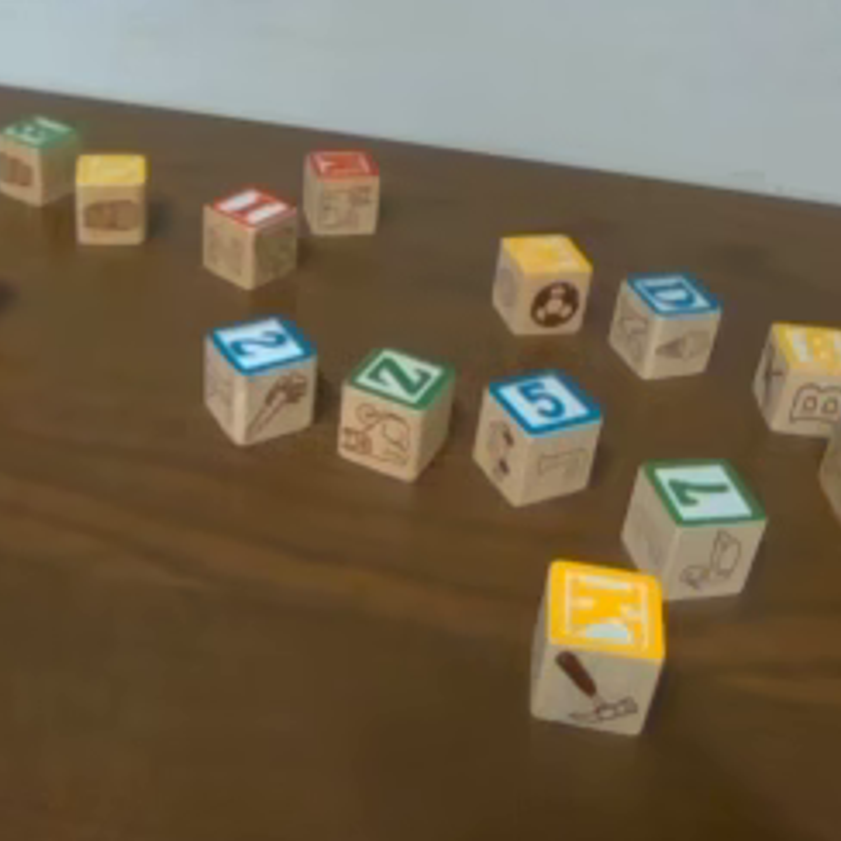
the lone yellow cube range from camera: 28.6 cm
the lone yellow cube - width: 3.2 cm
